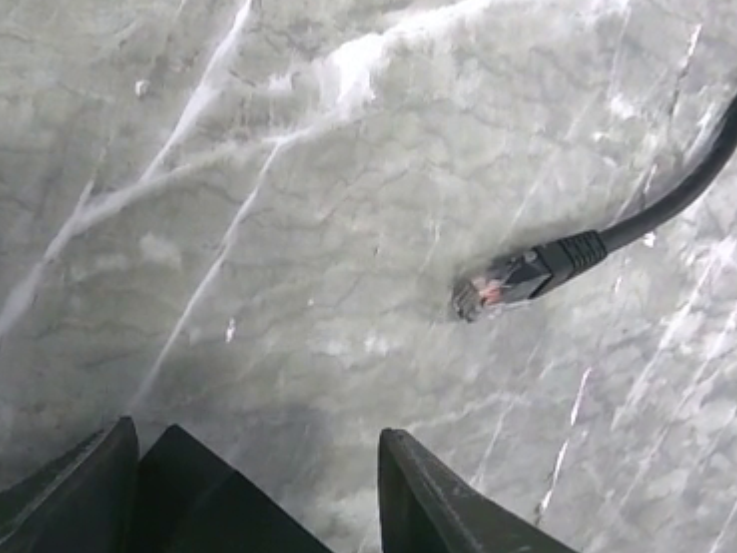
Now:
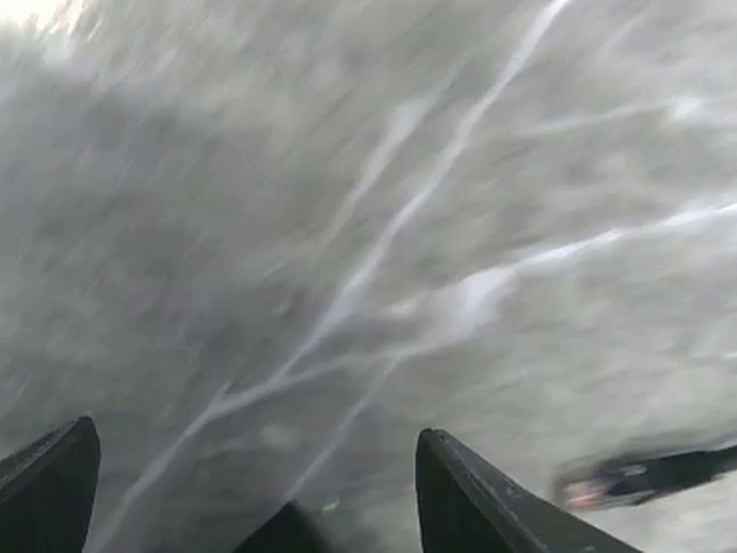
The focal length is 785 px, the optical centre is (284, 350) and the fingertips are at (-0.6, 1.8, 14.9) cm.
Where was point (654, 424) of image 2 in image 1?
[536, 214]
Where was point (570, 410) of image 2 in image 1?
[459, 202]
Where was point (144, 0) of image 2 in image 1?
out of view
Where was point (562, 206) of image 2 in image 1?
out of view
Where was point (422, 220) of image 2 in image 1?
out of view
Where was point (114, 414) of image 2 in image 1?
out of view
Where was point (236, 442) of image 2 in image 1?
[110, 259]
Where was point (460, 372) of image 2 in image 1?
[345, 161]
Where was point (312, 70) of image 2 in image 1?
out of view
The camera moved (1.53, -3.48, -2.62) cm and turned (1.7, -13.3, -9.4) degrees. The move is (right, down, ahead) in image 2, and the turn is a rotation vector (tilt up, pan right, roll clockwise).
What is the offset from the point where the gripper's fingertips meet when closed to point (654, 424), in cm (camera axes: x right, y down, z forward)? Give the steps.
In image 1: (536, 214)
Lens distortion: small
With the camera's turn undone = (536, 214) rotated by (-1.7, 13.3, 9.4) degrees = (775, 287)
Parallax in y = 287 - 424 = -137 px
Pixels from centre = 287 - 350 = -63 px
Depth = (focal length * move down - pixels from centre * move ahead) / parallax = (785 * (-3.48) - (-63) * (-2.62)) / (-137) = (-2731.8 - 165.06) / (-137) = -2896.86 / (-137) = 21.1 cm
Right of the camera = (x - centre x) * depth / focal length = (654 - 284) * 21.1 / 785 = 9.9 cm
Down from the camera = (y - centre y) * depth / focal length = (424 - 350) * 21.1 / 785 = 2.0 cm
Offset = (right, down, depth) - fingertips = (9.9, 2.0, 21.1) - (-0.6, 1.8, 14.9) = (10.5, 0.2, 6.2) cm
If I closed now, would that point be between the fingertips? no
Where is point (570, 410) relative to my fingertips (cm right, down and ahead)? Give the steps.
In image 1: (459, 202)
Lens distortion: small
With the camera's turn undone = (459, 202) rotated by (-1.7, 13.3, 9.4) degrees = (685, 263)
Parallax in y = 263 - 410 = -147 px
Pixels from centre = 263 - 350 = -87 px
Depth = (focal length * move down - pixels from centre * move ahead) / parallax = (785 * (-3.48) - (-87) * (-2.62)) / (-147) = (-2731.8 - 227.94) / (-147) = -2959.74 / (-147) = 20.1 cm
Right of the camera = (x - centre x) * depth / focal length = (570 - 284) * 20.1 / 785 = 7.3 cm
Down from the camera = (y - centre y) * depth / focal length = (410 - 350) * 20.1 / 785 = 1.5 cm
Offset = (right, down, depth) - fingertips = (7.3, 1.5, 20.1) - (-0.6, 1.8, 14.9) = (7.9, -0.3, 5.2) cm
If I closed now, would that point be between the fingertips? no
